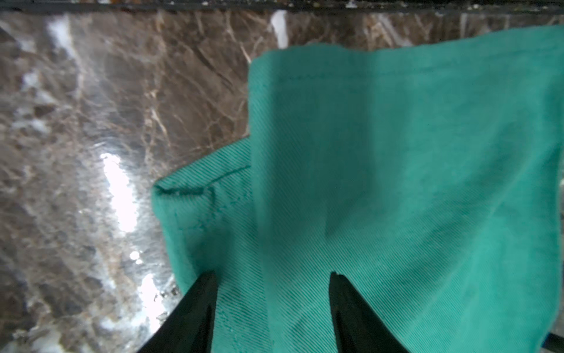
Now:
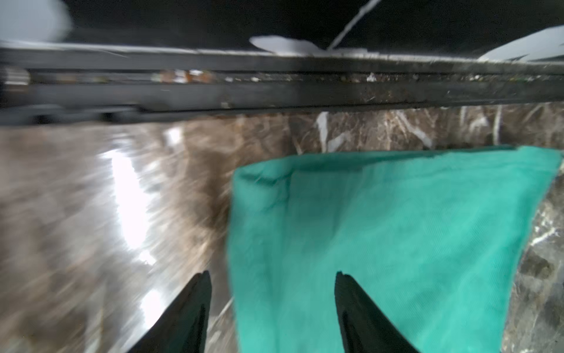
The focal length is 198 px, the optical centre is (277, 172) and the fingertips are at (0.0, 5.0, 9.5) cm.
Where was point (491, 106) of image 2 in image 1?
[497, 16]
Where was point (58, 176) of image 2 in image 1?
out of view
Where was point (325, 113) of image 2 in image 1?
[282, 12]
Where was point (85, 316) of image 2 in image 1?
out of view
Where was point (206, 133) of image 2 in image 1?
[108, 33]
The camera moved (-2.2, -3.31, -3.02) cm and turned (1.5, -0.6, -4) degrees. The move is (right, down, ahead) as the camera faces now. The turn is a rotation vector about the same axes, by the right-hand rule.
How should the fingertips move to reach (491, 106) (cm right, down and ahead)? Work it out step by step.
In image 1: (497, 16)
Lens distortion: small
Corrected for the turn = (497, 16) rotated by (-1.5, 0.6, 4) degrees = (508, 38)
Parallax in y = 38 − 106 = -68 px
Pixels from centre = 38 − 172 = -134 px
Depth = (focal length × move down − pixels from centre × move ahead) ÷ parallax = (198 × (-3.31) − (-134) × (-3.02)) ÷ (-68) = (-655.38 − 404.68) ÷ (-68) = -1060.06 ÷ (-68) = 15.6 cm
Right of the camera ≈ 16.9 cm
Down from the camera ≈ -4.8 cm
From the fingertips = (right, down, depth) − fingertips = (16.9, -4.8, 15.6) − (0.0, 5.0, 9.5) = (16.9, -9.8, 6.1) cm
Would closing now pinch that exact spot? no
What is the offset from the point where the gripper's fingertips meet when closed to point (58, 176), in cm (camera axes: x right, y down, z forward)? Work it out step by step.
In image 1: out of view, so can't triangulate
Estimated depth ≈ 9.4 cm
Right of the camera = (x − centre x) × depth ÷ focal length = (58 − 277) × 9.4 ÷ 198 = -10.4 cm
Down from the camera = (y − centre y) × depth ÷ focal length = (176 − 172) × 9.4 ÷ 198 = 0.2 cm
From the fingertips = (right, down, depth) − fingertips = (-10.4, 0.2, 9.4) − (0.0, 5.0, 9.5) = (-10.4, -4.8, -0.1) cm
Would closing now pinch that exact spot? no
